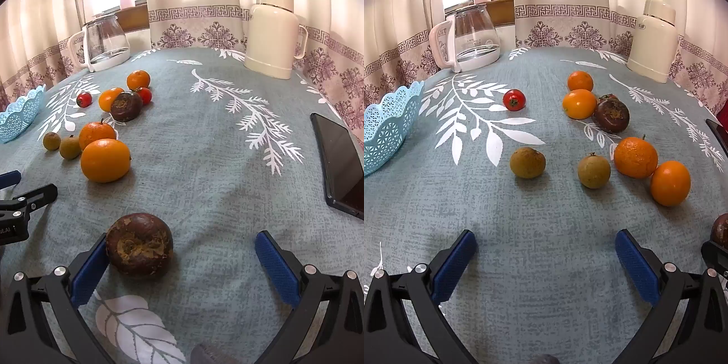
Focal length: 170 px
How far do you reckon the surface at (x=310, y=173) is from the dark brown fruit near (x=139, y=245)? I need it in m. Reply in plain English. It's about 0.164 metres.
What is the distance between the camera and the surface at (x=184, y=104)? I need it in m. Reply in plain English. The camera is 0.215 metres from the surface at (x=184, y=104).
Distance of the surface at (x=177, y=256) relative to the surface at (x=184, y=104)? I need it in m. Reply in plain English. About 0.189 metres, straight-line.
